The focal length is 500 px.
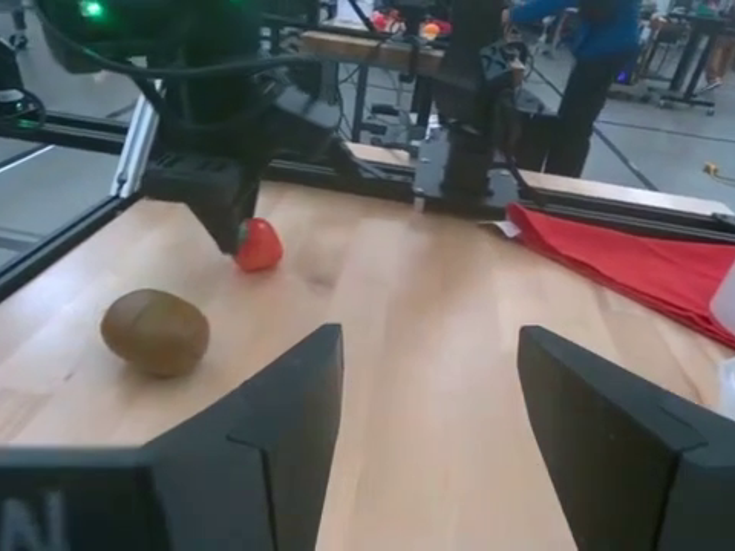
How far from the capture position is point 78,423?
0.29 m

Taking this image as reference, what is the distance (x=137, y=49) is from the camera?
0.29 metres

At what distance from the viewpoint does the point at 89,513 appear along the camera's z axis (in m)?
0.04

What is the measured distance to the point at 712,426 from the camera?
63 mm

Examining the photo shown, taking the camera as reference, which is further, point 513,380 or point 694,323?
point 694,323

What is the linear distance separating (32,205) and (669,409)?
260.3 cm

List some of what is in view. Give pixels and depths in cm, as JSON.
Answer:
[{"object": "berry", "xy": [259, 244], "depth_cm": 42.8}]

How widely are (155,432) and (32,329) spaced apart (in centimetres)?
13.5

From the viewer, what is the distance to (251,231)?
42.4 cm

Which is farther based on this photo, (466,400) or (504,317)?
(504,317)

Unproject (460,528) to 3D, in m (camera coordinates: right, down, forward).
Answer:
(0.049, 0.133, 0.260)

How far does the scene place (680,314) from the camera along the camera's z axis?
17.52 inches

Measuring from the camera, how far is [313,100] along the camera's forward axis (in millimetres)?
373

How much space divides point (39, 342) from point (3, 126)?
0.43 m

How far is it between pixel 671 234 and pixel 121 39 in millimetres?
589

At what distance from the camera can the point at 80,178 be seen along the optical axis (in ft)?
8.04

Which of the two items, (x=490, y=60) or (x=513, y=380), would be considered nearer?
(x=513, y=380)

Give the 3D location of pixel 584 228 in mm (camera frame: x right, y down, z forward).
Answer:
(243, -53, 551)
